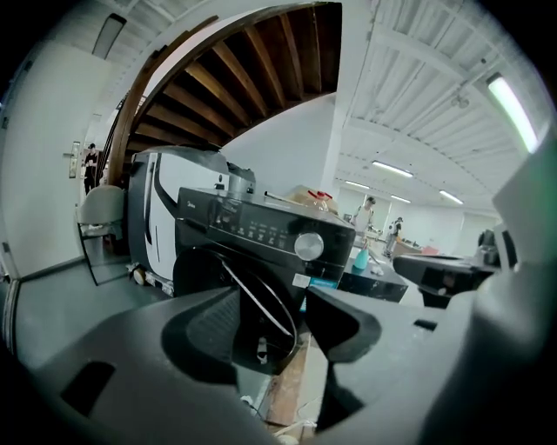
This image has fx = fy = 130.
> which is deeper the spot at pixel (363, 116) or the spot at pixel (244, 243)
the spot at pixel (363, 116)
> Please compute the straight-line distance between the spot at pixel (369, 118) and the spot at pixel (228, 221). Measure in metres.
2.875 m
> How much distance separates the camera from the spot at pixel (321, 120), in metres?
1.448 m
> Where along the depth axis is the spot at pixel (289, 249), counting from the camera, in metres?
0.306 m
